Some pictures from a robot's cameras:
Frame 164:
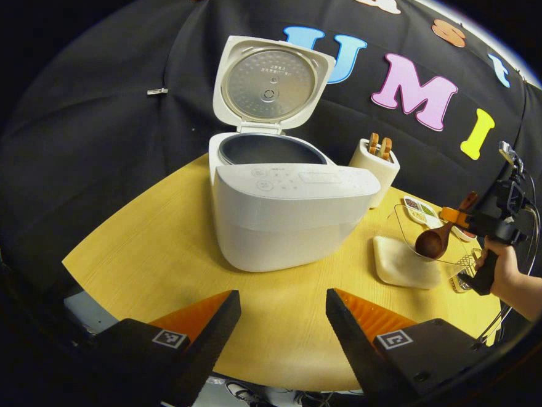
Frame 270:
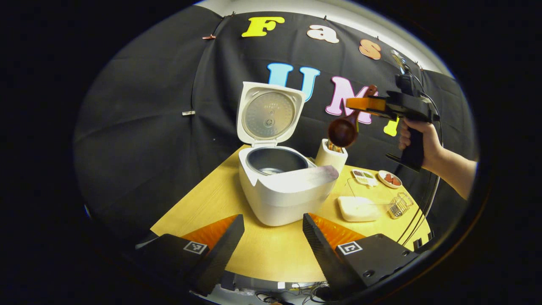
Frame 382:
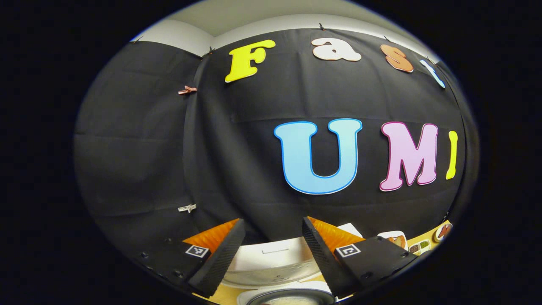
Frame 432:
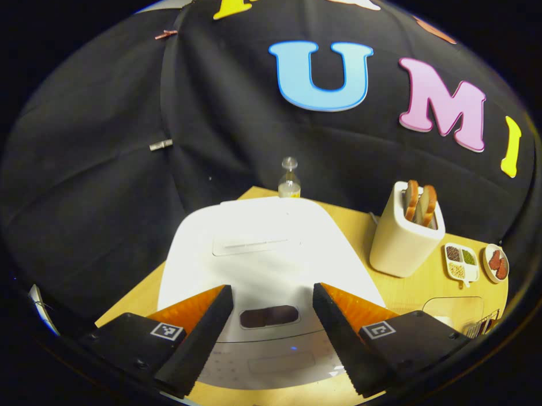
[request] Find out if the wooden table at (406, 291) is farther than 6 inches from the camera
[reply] yep
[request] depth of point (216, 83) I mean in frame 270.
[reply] Roughly 28.7 inches from the viewpoint.
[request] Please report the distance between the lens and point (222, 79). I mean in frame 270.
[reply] 28.1 inches, roughly.
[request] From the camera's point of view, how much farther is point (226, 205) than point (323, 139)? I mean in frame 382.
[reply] Close to 4.8 inches.
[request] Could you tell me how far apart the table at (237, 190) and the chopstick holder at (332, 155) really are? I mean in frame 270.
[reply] Best guess: 16.6 inches.
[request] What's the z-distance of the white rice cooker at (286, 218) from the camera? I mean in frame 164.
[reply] The white rice cooker at (286, 218) sits about 7.9 inches away.
